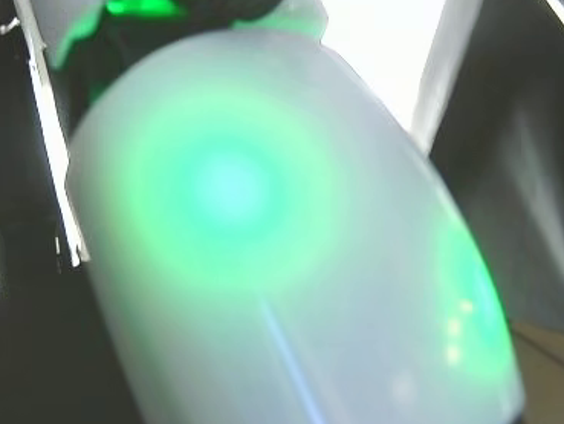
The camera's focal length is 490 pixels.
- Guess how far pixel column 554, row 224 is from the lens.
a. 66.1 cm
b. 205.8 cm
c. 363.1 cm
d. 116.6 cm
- a.
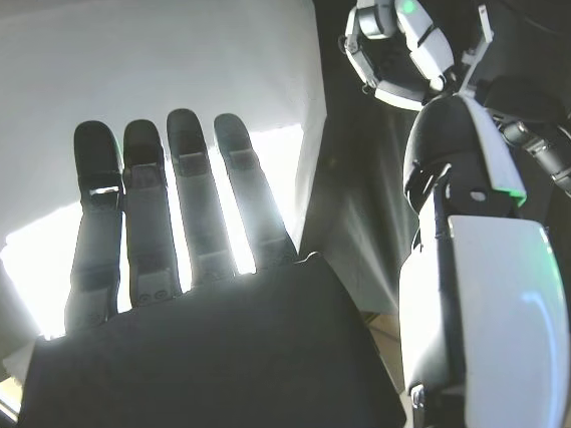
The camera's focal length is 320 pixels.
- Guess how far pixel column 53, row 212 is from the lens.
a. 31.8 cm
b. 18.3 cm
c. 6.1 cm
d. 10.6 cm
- a.
